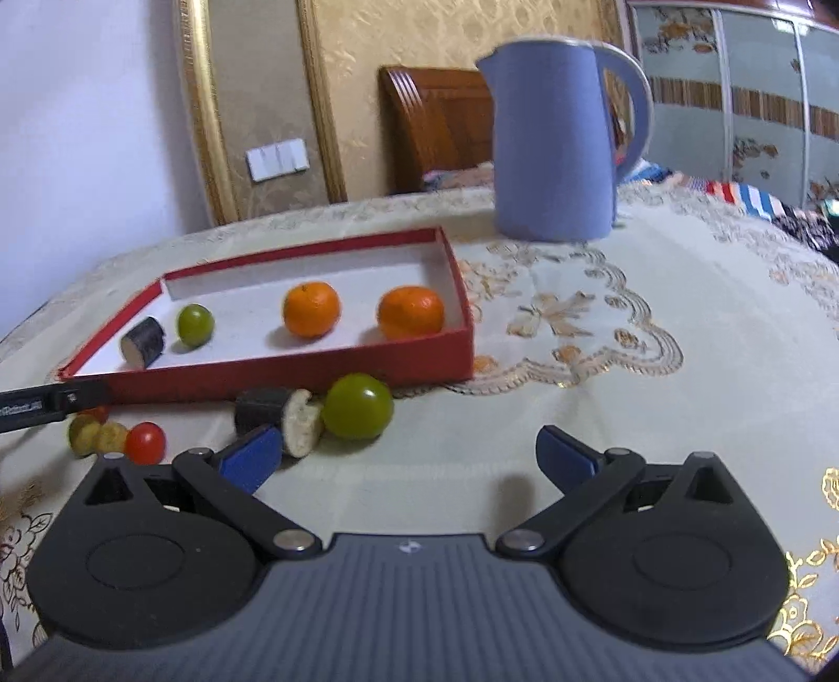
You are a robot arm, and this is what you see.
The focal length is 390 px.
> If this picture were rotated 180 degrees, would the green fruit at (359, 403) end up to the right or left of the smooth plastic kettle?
right
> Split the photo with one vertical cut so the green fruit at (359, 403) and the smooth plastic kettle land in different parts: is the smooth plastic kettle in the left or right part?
right
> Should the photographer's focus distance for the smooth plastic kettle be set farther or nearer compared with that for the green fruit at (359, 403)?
farther
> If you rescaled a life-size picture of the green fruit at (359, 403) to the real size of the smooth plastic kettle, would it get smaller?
no
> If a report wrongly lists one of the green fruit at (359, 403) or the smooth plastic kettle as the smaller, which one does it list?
the smooth plastic kettle
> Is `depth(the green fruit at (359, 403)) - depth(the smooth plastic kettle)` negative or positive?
negative
